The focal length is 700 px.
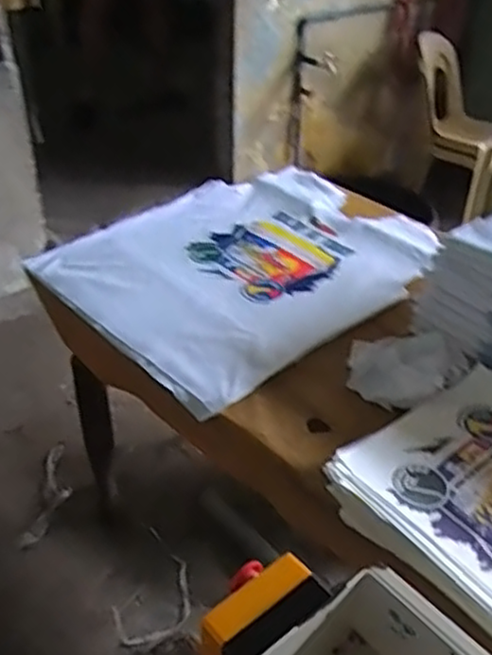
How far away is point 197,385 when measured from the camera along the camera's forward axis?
3.524ft

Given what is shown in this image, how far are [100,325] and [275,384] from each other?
33.2cm

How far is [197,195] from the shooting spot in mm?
1522

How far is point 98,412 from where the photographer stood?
1.654 m

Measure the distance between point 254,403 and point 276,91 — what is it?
2.031 m

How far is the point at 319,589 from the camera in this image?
2.123 feet

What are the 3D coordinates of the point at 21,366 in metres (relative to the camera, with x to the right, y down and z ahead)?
(-0.687, 0.119, 2.164)

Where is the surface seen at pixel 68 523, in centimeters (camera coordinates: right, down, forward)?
(-43.3, 47.8, 171.9)

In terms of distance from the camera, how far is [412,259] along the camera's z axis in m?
1.400

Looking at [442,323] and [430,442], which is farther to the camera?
[442,323]

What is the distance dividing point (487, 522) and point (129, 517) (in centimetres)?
107.7

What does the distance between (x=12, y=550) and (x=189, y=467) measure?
464 mm

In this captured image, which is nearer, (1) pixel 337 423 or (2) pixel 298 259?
(1) pixel 337 423

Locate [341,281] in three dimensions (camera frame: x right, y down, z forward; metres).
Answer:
(0.182, -0.089, 1.348)

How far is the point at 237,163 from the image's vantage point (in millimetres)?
2886

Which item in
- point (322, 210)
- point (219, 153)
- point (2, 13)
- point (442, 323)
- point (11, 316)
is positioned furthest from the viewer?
point (219, 153)

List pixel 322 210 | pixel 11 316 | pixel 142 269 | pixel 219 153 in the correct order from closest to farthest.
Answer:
pixel 142 269 → pixel 322 210 → pixel 11 316 → pixel 219 153

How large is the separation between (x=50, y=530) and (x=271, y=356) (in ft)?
2.904

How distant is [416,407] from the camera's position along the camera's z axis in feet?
3.331

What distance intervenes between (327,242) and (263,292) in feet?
0.751

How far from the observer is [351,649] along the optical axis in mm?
685

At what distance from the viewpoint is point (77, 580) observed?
161.1cm
